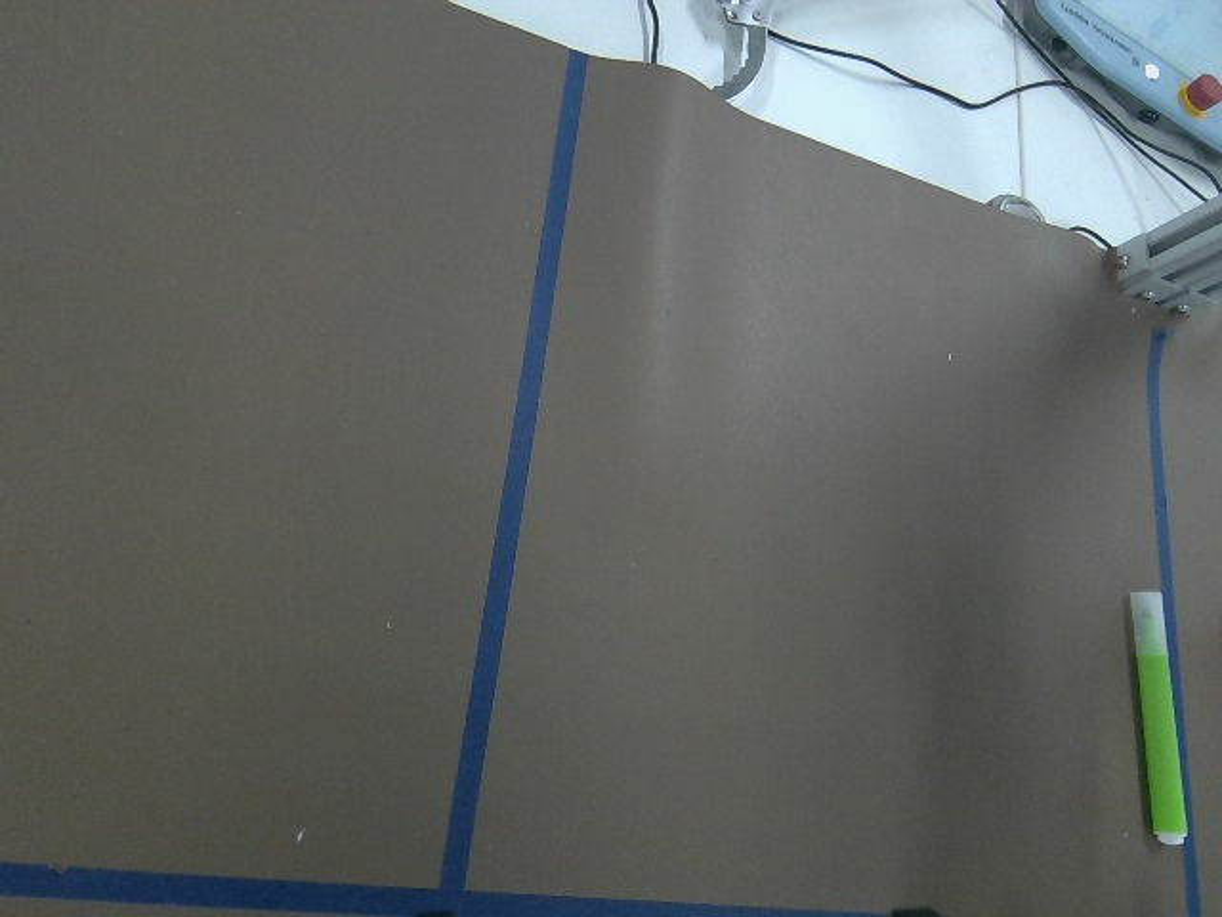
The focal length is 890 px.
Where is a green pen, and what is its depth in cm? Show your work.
Position in the image: (1169, 820)
Edge pixels: (1145, 593), (1171, 844)
Size in the image = √((1171 − 1145)² + (844 − 593)²) = 252 px
True size ≈ 13.4 cm
Distance from the camera = focal length × true size / size in the image = 890 × 13.4 / 252 = 47.3 cm
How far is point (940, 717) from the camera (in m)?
0.44
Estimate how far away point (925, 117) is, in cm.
70.5
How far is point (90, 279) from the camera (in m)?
0.35
